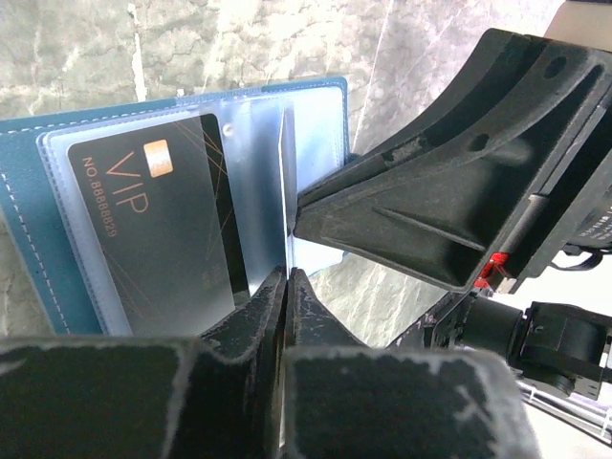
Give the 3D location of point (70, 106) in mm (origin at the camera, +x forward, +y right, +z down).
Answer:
(111, -70, -37)

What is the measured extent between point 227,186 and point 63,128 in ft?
0.193

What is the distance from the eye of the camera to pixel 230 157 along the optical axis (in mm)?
148

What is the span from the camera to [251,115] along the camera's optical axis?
15.2cm

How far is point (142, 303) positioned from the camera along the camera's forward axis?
0.132 meters

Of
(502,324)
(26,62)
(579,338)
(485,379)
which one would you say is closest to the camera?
(485,379)

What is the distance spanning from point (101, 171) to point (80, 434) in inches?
3.91

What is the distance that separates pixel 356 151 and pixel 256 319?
15.7cm

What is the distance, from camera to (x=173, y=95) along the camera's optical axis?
0.134 meters

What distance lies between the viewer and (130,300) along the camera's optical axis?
0.129 m

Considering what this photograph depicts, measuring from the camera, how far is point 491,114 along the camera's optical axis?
140 millimetres

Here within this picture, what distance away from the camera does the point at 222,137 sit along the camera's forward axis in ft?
0.468

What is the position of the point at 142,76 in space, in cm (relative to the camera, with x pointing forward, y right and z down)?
(12.5, -5.4, -5.2)

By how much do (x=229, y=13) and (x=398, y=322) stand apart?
0.275 metres

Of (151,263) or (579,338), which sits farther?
(579,338)

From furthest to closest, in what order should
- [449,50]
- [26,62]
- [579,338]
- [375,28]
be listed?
[579,338], [449,50], [375,28], [26,62]

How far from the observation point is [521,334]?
400mm

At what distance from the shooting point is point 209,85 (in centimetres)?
14.4

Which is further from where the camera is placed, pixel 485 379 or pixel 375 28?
pixel 375 28

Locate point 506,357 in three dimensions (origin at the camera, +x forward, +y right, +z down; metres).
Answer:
(0.398, 0.216, 0.134)

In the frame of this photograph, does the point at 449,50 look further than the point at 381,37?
Yes

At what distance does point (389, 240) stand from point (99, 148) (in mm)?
117

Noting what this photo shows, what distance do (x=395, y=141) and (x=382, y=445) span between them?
0.516 ft
